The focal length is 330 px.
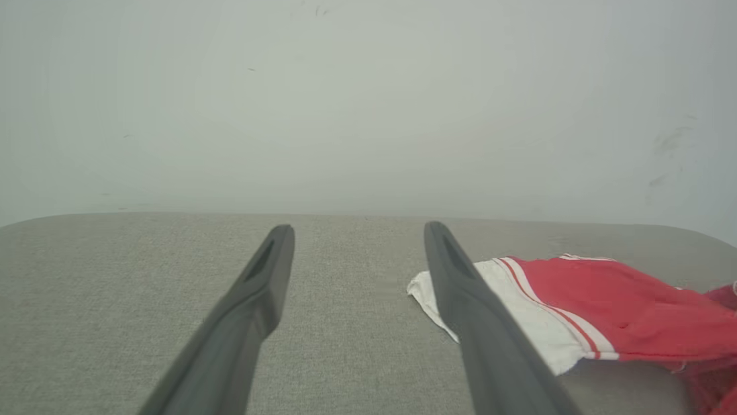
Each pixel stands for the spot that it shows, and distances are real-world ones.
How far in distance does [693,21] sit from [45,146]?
1.153m

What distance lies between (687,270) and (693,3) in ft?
1.618

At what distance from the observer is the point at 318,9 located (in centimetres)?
48.7

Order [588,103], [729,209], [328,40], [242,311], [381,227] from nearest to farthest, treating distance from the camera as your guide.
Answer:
1. [242,311]
2. [381,227]
3. [328,40]
4. [588,103]
5. [729,209]

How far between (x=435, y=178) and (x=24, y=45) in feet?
2.250

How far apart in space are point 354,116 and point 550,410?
1.805 ft

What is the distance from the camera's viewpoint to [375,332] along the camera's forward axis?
26.3 cm

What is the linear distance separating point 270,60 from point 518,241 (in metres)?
0.452

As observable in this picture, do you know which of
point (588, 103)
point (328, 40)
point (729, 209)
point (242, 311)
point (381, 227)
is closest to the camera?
point (242, 311)

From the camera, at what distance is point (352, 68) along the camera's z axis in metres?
0.530

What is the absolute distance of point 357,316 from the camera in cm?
27.6

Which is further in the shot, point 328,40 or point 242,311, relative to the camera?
point 328,40

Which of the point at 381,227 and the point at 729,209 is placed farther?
the point at 729,209

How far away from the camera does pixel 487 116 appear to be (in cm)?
59.1

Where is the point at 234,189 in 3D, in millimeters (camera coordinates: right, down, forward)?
(-245, -33, 602)

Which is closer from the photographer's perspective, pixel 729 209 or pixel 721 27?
pixel 721 27

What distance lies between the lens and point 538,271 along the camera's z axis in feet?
1.131

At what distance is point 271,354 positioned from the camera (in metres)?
0.236

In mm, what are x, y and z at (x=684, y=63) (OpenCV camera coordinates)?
(600, -275, 587)

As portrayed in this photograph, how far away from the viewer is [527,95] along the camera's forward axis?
0.583 metres

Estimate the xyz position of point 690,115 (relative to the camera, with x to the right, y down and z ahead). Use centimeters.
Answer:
(66.1, -19.0, 63.7)

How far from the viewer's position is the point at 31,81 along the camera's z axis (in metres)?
0.483

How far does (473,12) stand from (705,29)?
1.513 ft
